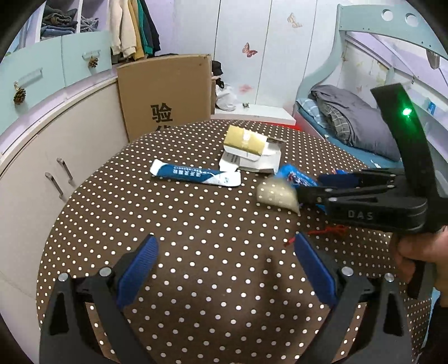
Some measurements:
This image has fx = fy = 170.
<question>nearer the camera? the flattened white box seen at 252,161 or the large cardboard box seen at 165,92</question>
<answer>It looks like the flattened white box is nearer.</answer>
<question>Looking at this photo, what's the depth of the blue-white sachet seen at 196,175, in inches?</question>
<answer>It's 7.5 inches away.</answer>
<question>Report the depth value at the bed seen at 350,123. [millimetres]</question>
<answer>855 millimetres from the camera.</answer>
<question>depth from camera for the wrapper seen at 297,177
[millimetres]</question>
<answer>I'd say 190 millimetres.</answer>
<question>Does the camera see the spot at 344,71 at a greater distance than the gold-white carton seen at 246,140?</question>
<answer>Yes</answer>
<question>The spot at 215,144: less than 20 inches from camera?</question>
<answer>Yes</answer>
